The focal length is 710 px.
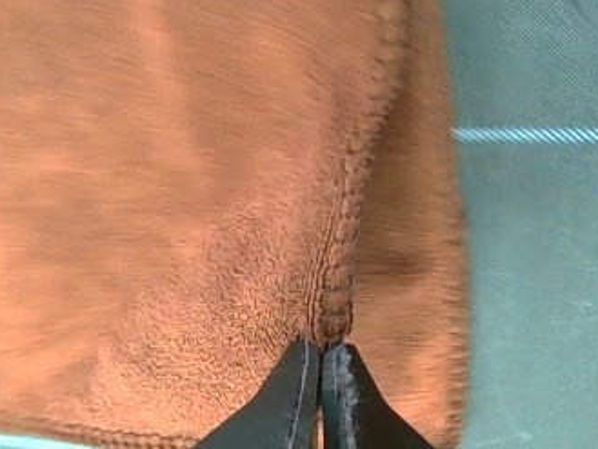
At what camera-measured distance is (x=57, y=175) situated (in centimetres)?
20.4

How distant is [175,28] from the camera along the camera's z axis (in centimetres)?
18.0

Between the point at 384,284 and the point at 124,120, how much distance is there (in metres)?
0.08

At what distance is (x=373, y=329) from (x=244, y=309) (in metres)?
0.04

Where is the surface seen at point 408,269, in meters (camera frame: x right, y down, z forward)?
(0.029, 0.012, 0.186)

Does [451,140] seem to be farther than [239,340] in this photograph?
No

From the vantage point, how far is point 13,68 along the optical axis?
19.4cm

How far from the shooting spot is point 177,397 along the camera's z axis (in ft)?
0.70

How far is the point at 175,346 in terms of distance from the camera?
211 millimetres

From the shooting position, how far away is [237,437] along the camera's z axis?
90mm

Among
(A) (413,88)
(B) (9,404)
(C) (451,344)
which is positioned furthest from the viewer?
(B) (9,404)

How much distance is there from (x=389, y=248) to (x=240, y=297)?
4.4 cm

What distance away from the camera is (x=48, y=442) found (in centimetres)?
24.7

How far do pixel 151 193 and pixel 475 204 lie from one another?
0.09 m

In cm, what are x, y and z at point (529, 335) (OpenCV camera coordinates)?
(6.2, 3.0, 18.7)

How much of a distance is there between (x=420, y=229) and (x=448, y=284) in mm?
17

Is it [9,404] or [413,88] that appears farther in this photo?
[9,404]

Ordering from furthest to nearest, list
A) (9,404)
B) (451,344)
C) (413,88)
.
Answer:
(9,404) → (451,344) → (413,88)

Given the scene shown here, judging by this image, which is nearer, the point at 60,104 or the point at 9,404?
the point at 60,104

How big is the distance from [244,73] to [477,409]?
0.11 metres

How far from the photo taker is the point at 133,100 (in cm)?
19.0

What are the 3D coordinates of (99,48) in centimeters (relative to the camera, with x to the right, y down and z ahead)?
(-5.1, -4.5, 18.7)

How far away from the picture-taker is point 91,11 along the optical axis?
18.4cm
